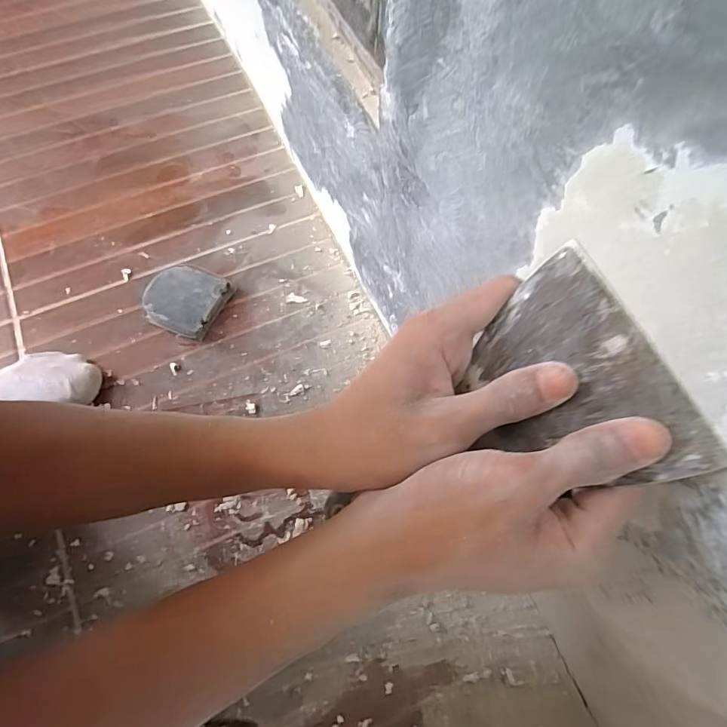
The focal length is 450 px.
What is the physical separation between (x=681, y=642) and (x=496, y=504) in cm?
17.0

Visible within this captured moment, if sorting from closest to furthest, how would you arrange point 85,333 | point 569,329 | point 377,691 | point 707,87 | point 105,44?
point 707,87
point 569,329
point 377,691
point 85,333
point 105,44

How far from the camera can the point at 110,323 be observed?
1.717 ft

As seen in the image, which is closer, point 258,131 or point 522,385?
point 522,385

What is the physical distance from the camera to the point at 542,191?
189 millimetres

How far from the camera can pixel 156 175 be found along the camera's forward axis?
603mm

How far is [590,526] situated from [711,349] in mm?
78

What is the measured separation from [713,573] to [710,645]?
54 millimetres

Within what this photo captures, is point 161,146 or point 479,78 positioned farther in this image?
point 161,146

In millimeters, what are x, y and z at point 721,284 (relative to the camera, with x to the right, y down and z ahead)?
(108, -24, 137)

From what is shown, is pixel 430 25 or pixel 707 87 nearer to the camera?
pixel 707 87

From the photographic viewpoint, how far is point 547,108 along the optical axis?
0.553 ft

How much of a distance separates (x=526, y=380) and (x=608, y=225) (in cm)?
6.6

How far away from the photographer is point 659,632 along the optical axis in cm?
25.4

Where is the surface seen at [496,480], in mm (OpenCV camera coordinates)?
(49, 43, 167)

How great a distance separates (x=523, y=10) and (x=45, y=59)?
2.758 feet

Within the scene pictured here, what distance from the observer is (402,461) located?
0.631ft

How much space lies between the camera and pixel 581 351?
18.6cm

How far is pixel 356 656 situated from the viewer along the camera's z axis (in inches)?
16.15

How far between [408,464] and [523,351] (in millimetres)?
71

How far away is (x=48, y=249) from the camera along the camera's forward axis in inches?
22.13

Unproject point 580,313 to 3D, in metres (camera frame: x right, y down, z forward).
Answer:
(0.088, -0.020, 0.184)

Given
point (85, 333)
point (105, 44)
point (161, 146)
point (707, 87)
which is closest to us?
point (707, 87)
